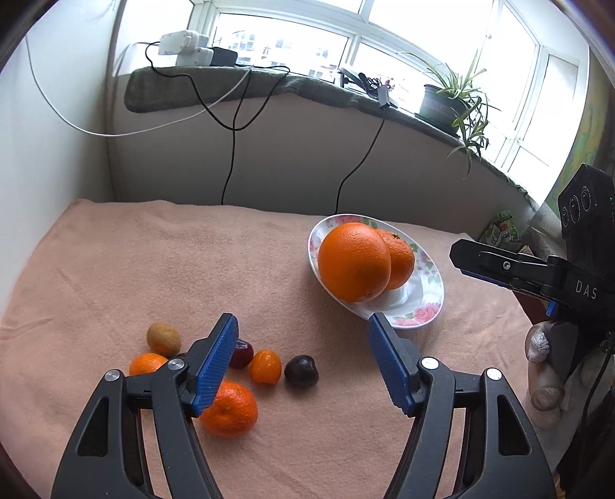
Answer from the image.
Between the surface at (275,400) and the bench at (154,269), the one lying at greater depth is the bench at (154,269).
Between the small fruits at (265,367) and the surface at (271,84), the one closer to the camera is the small fruits at (265,367).
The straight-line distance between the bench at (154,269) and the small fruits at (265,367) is 15.3 cm.
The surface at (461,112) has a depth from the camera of 38.5 cm.
